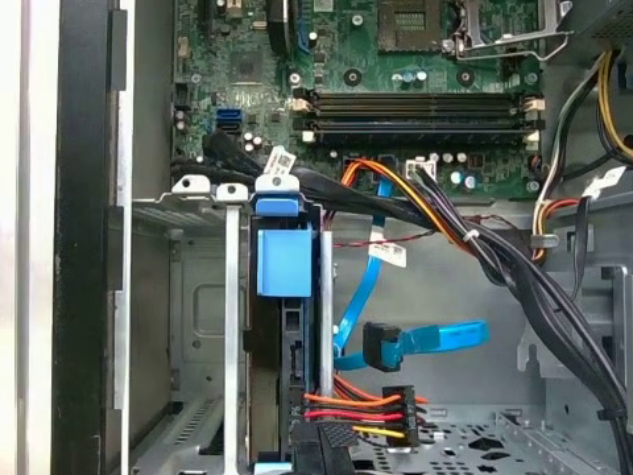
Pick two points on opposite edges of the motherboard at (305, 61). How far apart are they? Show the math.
Real size ~ 24.1 cm
Edges: (176, 61), (538, 61)
Apparent size = 538 - 176 = 362 px
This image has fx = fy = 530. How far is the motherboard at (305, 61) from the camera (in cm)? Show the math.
Distance from the camera = focal length * real size / apparent size = 530 * 24.1 / 362 = 35.3 cm
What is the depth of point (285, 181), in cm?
20.5
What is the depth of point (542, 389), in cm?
35.4
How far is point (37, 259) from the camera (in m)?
0.372
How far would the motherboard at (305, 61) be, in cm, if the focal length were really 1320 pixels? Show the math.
Distance from the camera = focal length * real size / apparent size = 1320 * 24.1 / 362 = 87.9 cm
